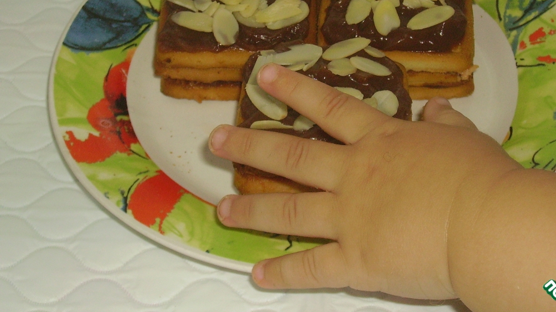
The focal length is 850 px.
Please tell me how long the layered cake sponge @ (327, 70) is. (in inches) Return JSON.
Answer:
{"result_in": 3}
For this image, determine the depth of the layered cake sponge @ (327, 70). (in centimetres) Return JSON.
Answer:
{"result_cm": 32}
